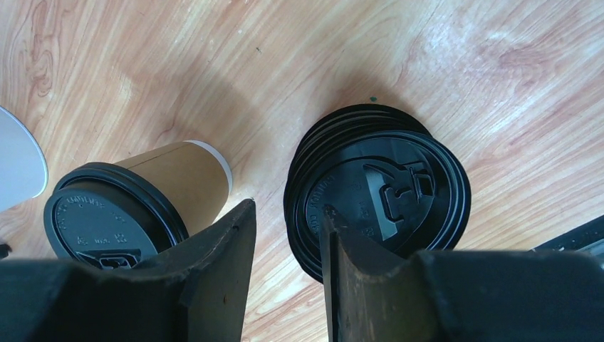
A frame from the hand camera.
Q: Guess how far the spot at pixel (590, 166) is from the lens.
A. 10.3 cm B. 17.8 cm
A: B. 17.8 cm
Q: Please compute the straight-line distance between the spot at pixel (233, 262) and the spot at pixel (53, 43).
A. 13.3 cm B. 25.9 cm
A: B. 25.9 cm
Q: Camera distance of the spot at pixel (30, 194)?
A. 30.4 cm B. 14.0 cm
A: A. 30.4 cm
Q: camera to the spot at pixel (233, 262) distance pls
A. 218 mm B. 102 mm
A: B. 102 mm
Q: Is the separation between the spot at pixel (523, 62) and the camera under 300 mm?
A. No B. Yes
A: B. Yes
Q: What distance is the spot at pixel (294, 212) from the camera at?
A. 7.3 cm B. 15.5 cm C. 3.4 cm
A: B. 15.5 cm
